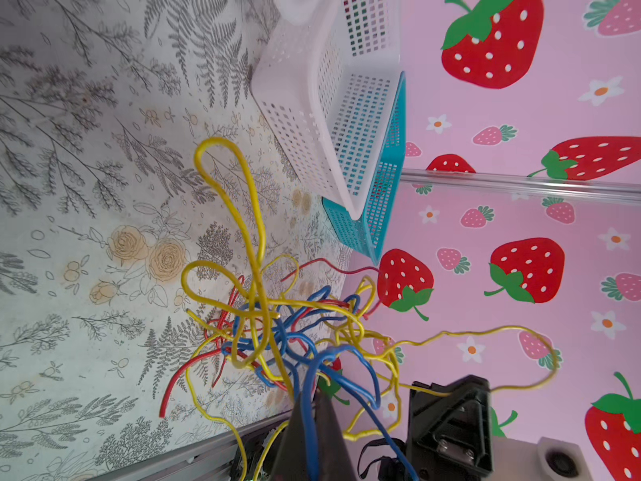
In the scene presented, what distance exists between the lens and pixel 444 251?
82.3 centimetres

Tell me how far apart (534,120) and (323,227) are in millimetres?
552

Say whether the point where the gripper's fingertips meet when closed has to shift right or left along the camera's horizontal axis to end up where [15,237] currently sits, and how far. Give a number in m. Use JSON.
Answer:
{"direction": "left", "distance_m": 0.180}

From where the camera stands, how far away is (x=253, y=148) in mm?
342

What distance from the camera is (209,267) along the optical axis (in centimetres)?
30.1

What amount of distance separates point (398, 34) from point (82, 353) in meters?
0.622

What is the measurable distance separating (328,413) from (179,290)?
24.2 cm

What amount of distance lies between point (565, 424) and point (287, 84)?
0.857 metres

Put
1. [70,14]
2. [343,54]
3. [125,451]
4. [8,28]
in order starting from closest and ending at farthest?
[8,28] < [70,14] < [125,451] < [343,54]

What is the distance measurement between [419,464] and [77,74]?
1.233ft

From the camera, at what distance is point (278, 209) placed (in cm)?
41.4

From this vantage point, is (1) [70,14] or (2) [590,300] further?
(2) [590,300]

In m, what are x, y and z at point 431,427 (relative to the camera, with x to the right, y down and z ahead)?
(0.097, 0.153, 0.231)

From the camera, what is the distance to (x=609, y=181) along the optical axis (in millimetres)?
738

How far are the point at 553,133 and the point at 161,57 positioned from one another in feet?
2.700

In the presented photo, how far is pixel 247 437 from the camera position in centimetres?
42.5

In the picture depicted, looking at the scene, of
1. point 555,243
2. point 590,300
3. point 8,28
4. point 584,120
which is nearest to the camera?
point 8,28

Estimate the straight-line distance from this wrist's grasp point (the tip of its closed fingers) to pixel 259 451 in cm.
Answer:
47.0

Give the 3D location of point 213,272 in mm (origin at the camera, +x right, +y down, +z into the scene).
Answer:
(-125, 35, 308)

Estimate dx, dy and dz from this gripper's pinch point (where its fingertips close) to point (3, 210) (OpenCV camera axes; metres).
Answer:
(-0.179, -0.072, 0.059)

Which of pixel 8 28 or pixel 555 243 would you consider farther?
pixel 555 243

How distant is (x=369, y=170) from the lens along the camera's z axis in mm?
479

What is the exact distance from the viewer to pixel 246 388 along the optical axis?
40.9cm

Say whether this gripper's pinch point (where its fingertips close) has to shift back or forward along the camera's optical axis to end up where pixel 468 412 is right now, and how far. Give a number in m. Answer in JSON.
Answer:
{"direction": "forward", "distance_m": 0.133}

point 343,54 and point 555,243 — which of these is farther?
point 555,243

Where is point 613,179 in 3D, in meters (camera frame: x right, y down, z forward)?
(0.760, -0.148, 0.729)

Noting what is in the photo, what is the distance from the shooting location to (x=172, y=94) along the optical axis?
0.234 m
